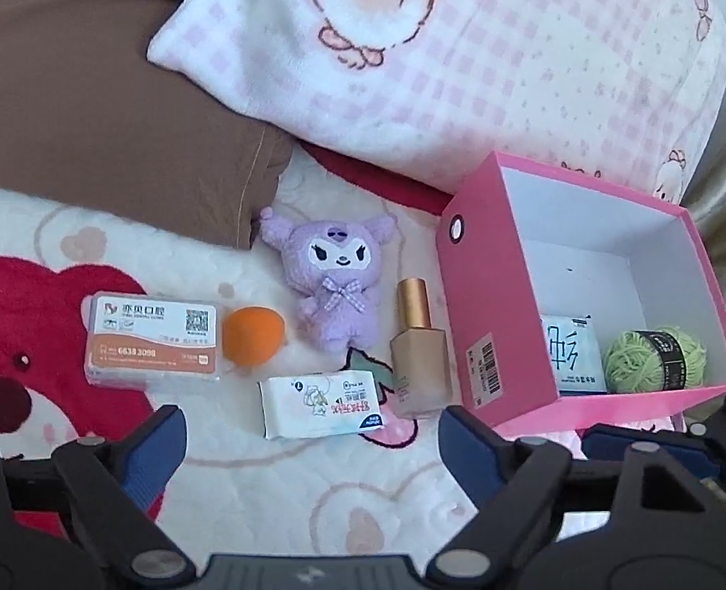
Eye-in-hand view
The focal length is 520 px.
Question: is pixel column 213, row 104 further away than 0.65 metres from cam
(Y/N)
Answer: N

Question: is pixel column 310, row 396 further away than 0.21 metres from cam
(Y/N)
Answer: Y

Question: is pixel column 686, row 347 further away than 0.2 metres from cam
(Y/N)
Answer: Y

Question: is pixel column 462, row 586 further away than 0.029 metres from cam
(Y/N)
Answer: Y

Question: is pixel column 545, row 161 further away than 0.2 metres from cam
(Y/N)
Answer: Y

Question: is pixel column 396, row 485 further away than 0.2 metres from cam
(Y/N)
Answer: Y

